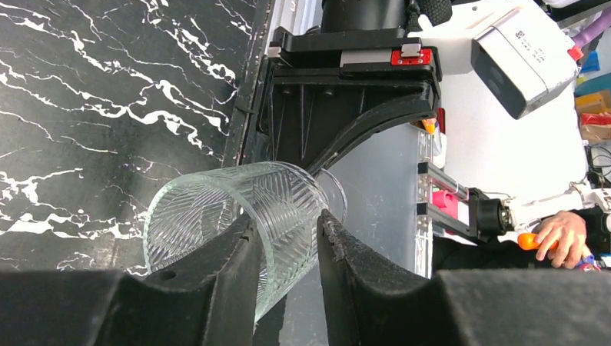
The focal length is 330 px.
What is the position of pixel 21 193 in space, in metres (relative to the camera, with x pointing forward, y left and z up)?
(0.295, 0.263, -0.019)

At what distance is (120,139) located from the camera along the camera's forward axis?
363mm

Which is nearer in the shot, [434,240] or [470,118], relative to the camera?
[434,240]

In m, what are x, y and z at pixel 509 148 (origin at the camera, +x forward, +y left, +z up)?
(2.138, -1.298, 0.154)

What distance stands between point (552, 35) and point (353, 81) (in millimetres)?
96

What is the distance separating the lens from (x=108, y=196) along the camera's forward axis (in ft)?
1.136

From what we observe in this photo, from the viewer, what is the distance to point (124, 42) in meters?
0.382

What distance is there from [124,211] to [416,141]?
0.726 metres

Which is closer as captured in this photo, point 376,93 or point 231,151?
point 376,93

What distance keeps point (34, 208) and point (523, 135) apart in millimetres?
2458

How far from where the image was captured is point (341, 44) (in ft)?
0.617

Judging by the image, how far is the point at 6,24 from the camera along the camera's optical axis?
0.305 meters

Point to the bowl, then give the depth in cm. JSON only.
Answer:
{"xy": [204, 211], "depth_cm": 15.1}

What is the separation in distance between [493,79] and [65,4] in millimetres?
416

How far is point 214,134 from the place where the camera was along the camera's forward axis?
45.1 centimetres

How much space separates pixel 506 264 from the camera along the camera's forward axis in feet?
3.152

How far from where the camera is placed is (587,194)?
0.814 meters

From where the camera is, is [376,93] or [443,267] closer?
[376,93]
